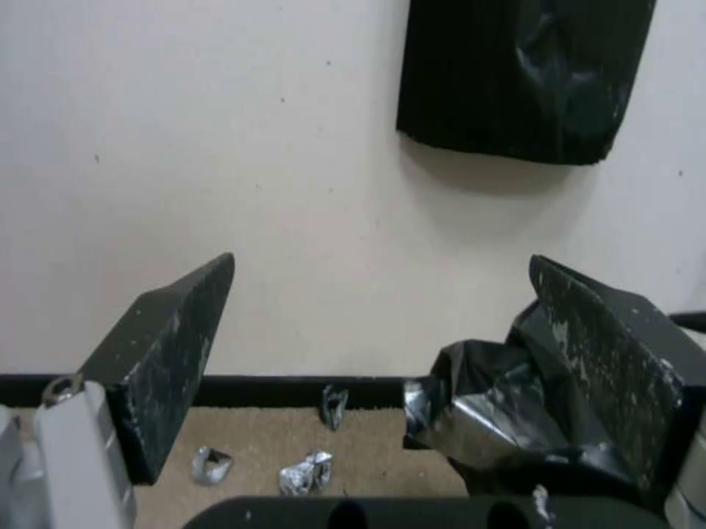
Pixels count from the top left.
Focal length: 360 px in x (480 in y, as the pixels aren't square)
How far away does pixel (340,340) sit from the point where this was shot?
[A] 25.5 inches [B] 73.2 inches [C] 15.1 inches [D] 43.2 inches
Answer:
A
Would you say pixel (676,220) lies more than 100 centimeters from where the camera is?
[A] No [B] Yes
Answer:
A
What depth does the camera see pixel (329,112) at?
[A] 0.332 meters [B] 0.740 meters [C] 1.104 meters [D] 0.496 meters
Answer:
D
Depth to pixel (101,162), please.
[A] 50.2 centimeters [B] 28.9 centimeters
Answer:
A
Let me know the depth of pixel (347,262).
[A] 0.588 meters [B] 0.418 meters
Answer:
A
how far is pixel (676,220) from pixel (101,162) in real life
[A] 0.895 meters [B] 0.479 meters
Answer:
A
